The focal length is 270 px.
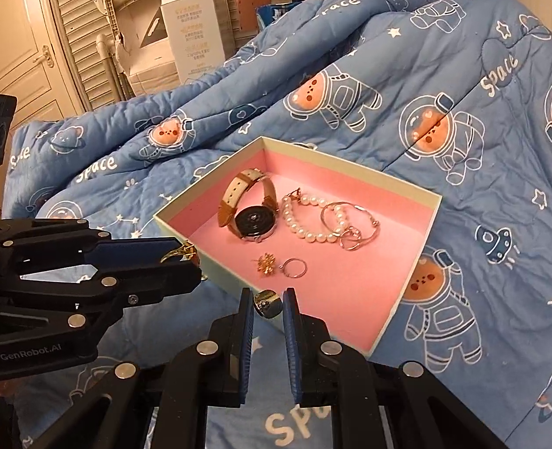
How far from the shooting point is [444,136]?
0.774 feet

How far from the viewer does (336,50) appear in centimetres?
31.5

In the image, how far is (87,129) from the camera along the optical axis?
0.29 metres

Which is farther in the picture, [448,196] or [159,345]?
[448,196]

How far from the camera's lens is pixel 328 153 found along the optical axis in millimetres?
312

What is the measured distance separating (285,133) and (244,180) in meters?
0.14

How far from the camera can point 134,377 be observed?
0.06 metres

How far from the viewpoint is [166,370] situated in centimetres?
7.0

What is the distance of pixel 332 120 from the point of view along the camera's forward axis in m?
0.29

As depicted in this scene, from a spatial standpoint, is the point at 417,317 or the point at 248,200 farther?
the point at 248,200

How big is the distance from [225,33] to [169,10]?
0.483 feet

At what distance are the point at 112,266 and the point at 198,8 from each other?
1.829 feet

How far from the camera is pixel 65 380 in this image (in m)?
0.15

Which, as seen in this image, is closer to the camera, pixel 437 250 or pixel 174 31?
pixel 437 250

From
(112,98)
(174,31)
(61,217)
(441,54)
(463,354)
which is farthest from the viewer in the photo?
(112,98)

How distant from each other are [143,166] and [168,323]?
241mm

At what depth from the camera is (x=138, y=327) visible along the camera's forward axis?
192 millimetres

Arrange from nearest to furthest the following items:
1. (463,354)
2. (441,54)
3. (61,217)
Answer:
(463,354), (441,54), (61,217)

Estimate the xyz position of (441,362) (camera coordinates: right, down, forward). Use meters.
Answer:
(0.119, 0.098, 0.146)

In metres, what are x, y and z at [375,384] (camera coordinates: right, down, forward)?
(0.030, 0.047, 0.066)

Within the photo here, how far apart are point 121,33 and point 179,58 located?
801mm

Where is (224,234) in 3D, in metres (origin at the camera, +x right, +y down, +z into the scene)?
(-0.050, 0.010, 0.259)

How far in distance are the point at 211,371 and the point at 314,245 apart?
0.580 ft
